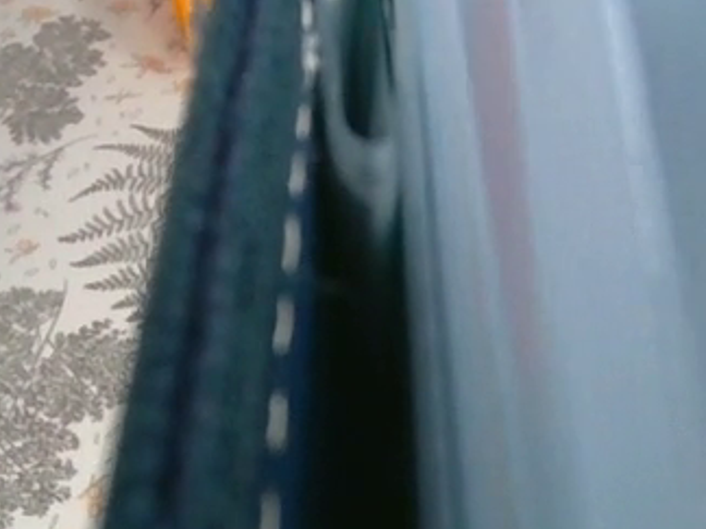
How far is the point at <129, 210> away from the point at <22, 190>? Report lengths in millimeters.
~65 millimeters
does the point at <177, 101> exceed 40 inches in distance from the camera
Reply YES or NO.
NO
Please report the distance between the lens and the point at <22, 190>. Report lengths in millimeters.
About 561 millimeters.
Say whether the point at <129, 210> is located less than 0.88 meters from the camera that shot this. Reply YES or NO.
YES
